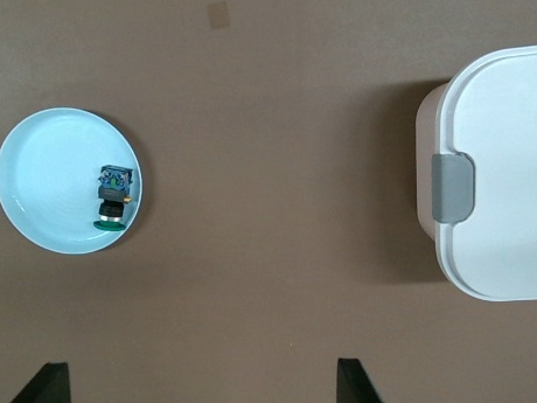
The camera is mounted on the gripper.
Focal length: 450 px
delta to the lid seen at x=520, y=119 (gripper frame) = Right: 26.4 centimeters, up: 11.1 centimeters, forward: 24.6 centimeters.
